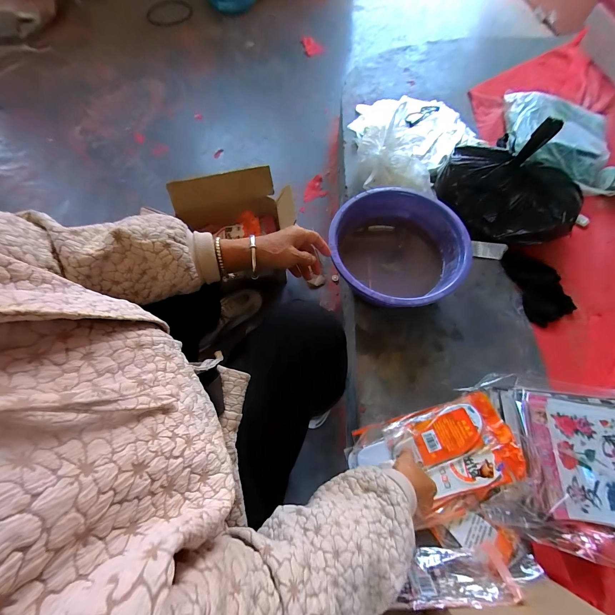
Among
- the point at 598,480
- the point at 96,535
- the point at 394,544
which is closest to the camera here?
the point at 96,535

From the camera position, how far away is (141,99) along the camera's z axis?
117.7cm

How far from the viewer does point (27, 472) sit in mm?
109

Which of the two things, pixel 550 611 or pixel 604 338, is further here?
pixel 604 338

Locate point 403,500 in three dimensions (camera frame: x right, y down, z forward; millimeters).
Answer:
(116, 234, 326)

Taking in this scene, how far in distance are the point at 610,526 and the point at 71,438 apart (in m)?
0.731

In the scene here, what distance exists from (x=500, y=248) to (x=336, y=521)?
71.6 cm

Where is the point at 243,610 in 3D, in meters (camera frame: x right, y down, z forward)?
(-0.036, 0.169, 0.150)

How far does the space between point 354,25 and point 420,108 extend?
1598 mm

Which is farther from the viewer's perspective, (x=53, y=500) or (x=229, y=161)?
(x=229, y=161)

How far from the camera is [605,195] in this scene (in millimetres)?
758

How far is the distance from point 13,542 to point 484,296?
76.0 centimetres

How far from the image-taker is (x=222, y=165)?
107.4cm

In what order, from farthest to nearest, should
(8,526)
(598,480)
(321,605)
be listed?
(598,480), (321,605), (8,526)

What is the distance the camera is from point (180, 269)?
31.9 centimetres

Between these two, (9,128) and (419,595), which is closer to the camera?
(419,595)

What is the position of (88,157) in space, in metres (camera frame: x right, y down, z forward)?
(-0.887, -0.606, 1.089)

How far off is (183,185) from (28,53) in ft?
4.626

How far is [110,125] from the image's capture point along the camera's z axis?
3.593 ft

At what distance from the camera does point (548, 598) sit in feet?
1.166

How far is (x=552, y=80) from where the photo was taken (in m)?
1.105

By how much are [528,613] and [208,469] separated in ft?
1.591

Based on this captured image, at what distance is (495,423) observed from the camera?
1.653 ft
